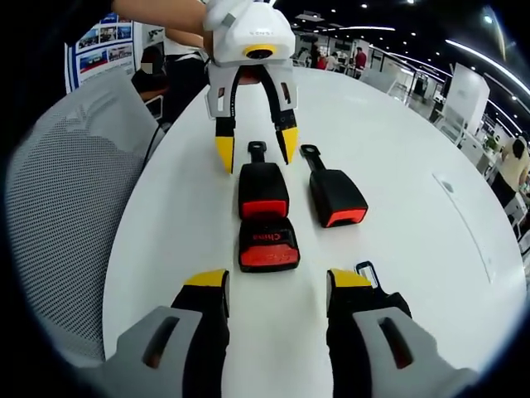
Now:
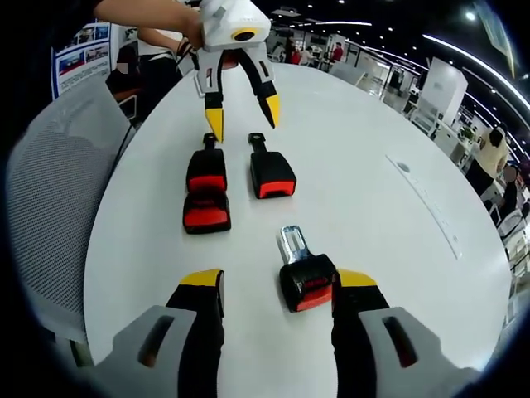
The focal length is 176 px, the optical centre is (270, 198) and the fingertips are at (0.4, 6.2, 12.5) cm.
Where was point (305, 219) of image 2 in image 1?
[374, 250]
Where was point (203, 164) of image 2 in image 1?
[256, 184]
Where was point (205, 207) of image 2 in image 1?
[270, 244]
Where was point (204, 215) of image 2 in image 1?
[269, 254]
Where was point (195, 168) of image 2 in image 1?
[246, 189]
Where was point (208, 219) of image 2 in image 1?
[274, 258]
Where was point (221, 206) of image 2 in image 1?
[289, 240]
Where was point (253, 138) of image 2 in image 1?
[307, 150]
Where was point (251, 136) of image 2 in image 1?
[303, 148]
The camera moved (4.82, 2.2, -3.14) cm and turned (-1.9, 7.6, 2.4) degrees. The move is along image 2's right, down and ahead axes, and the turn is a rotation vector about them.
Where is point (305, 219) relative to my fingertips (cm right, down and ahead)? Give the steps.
Same point in image 1: (374, 250)
Lens distortion: too large to triangulate
Estimated depth ≈ 20.6 cm
Right of the camera = (x − centre x) × depth / focal length = (305 − 270) × 20.6 / 176 = 4.1 cm
Down from the camera = (y − centre y) × depth / focal length = (219 − 198) × 20.6 / 176 = 2.5 cm
From the fingertips = (right, down, depth) − fingertips = (4.1, 2.5, 20.6) − (0.4, 6.2, 12.5) = (3.7, -3.7, 8.1) cm
Would closing now pinch that exact spot? no
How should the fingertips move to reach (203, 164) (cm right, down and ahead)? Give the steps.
Same point in image 1: (256, 184)
Lens distortion: too large to triangulate
Estimated depth ≈ 20.3 cm
Right of the camera ≈ -8.3 cm
Down from the camera ≈ -4.2 cm
From the fingertips = (right, down, depth) − fingertips = (-8.3, -4.2, 20.3) − (0.4, 6.2, 12.5) = (-8.7, -10.4, 7.8) cm
Would closing now pinch that exact spot? no
